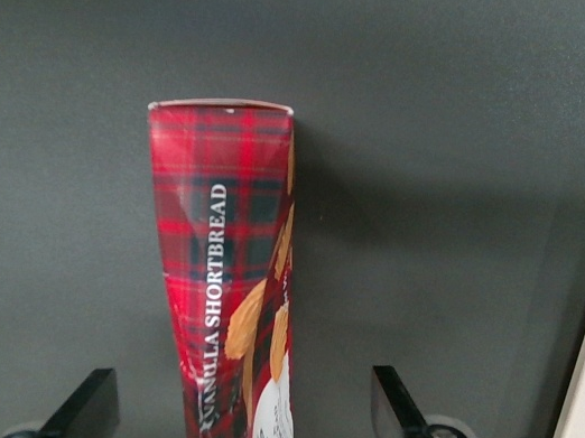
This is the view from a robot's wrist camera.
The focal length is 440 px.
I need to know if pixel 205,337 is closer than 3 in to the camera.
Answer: No.
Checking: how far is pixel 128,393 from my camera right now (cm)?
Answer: Around 24.2 cm.
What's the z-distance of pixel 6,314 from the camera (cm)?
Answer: Around 22.9 cm.
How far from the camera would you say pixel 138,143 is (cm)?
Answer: Around 21.9 cm.
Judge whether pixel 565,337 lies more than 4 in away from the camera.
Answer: Yes.
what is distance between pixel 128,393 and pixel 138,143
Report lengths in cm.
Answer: Around 14.1 cm.
